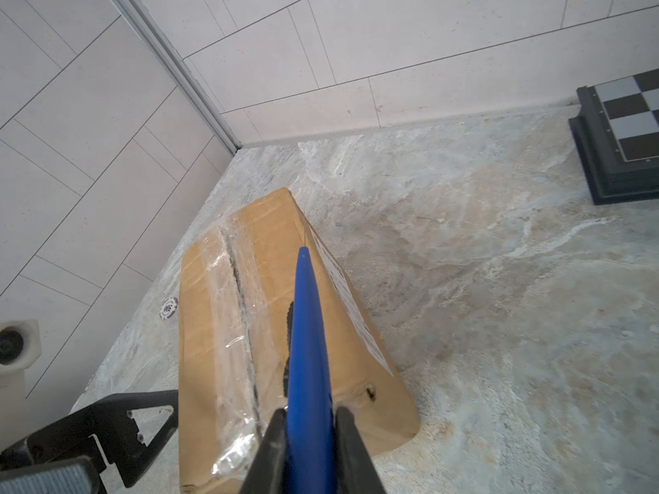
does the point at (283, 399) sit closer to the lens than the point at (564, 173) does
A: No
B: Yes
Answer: B
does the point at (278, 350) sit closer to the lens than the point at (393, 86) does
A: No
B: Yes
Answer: B
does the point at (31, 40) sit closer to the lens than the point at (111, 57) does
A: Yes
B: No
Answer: A
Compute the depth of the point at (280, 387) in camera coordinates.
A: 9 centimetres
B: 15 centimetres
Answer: B
